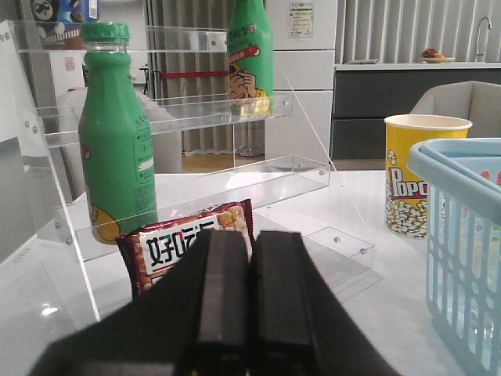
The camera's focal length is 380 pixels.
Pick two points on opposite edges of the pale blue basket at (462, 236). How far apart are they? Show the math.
Physical size ~ 21.2 cm
Opposite edges: (454, 139), (454, 356)
Size in pixels = 356 - 139 = 217 px
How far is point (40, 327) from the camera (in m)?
0.413
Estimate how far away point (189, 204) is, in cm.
40.5
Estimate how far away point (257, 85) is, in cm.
52.7
